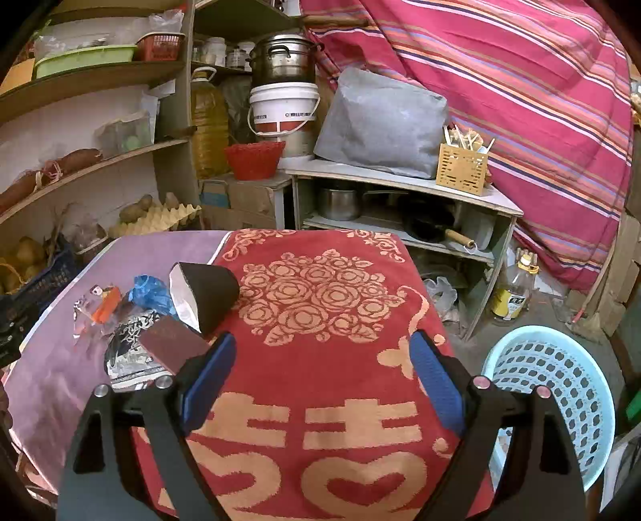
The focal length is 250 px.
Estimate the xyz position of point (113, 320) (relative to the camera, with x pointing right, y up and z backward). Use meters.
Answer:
(-0.308, -0.084, -0.261)

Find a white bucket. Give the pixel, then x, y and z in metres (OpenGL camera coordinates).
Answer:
[285,108], at (-0.143, 0.603, -0.822)

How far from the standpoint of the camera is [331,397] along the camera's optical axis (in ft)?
0.66

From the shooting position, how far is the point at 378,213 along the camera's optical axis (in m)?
0.95

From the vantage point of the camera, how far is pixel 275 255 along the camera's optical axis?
41.6cm

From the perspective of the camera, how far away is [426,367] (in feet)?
0.31

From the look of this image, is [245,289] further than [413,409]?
Yes

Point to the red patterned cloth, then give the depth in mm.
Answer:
(329,321), 288 mm

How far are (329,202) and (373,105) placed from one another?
388mm

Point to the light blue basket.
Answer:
[561, 381]

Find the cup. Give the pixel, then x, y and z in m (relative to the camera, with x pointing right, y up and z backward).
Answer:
(204, 297), at (-0.126, -0.037, -0.243)

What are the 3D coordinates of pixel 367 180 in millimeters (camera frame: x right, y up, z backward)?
(134, 245, -694)

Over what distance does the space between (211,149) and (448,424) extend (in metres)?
1.06

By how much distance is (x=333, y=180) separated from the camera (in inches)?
34.50

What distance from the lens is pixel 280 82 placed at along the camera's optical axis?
29.79 inches

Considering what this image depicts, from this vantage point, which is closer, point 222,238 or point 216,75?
point 222,238

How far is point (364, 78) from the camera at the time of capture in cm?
66.7

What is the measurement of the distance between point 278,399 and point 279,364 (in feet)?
0.14

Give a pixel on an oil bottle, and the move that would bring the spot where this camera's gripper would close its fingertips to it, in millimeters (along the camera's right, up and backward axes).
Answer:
[515,293], offset (823, -91, -678)

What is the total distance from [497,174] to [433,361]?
1073 mm

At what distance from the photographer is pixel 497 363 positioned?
0.22 m

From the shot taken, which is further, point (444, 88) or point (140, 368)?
point (444, 88)
